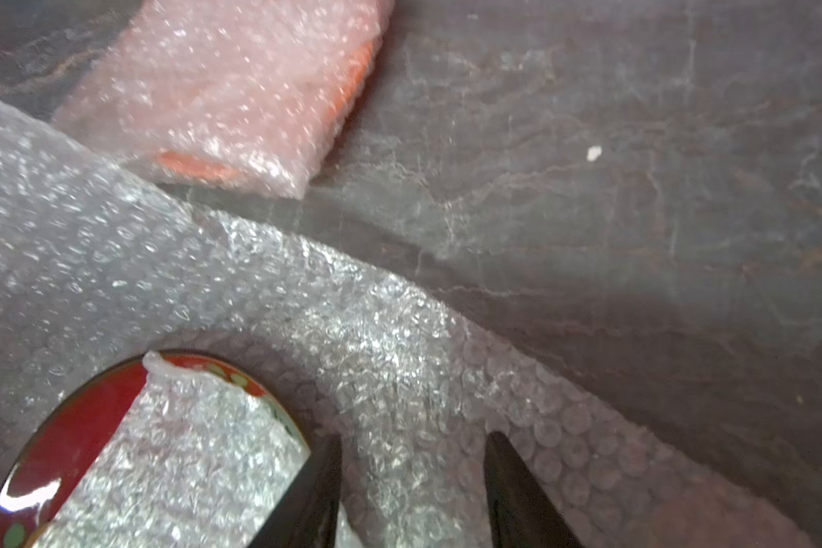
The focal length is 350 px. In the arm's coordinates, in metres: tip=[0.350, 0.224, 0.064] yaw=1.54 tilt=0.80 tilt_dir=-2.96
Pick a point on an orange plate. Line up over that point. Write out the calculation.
Orange plate: pixel (239, 73)
Spot straight below the gripper: (434, 432)
Offset right in the image ~ -0.081 m
Offset up in the image ~ 0.144 m
Image right, in the arm's axes = (cos(yaw), sin(yaw)) = (cos(1.54), sin(1.54)) = (0.031, 1.000)
Image up, in the arm's axes = (-sin(yaw), cos(yaw)) = (-1.000, 0.031)
Move = offset right * image right + offset up * image up = -0.081 * (0.031, 1.000) + 0.144 * (-1.000, 0.031) = (-0.147, -0.077) m
Goal = tip + move = (0.350, 0.224) + (-0.147, -0.077) = (0.203, 0.147) m
Distance to move = sqrt((-0.147)**2 + (-0.077)**2) = 0.166 m
Lined up already (within 0.02 m)? 0.166 >= 0.02, so no
